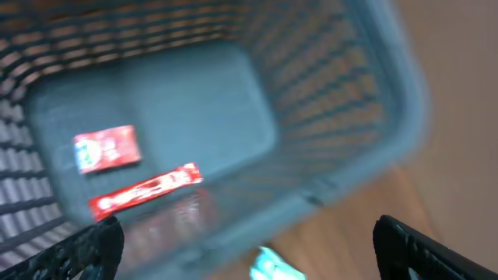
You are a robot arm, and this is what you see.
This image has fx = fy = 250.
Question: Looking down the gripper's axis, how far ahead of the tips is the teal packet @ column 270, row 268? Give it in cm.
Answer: 21.3

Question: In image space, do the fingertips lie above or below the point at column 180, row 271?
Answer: Above

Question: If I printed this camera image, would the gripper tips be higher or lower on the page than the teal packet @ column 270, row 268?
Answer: Higher

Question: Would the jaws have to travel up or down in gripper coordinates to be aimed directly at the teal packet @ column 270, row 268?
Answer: down

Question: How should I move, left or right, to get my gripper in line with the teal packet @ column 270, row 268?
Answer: right

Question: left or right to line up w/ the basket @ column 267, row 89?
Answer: right

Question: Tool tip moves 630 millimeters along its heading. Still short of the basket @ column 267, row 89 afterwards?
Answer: Nope

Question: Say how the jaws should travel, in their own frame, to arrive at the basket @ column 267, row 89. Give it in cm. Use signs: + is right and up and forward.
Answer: [3.1, -4.8, 38.6]

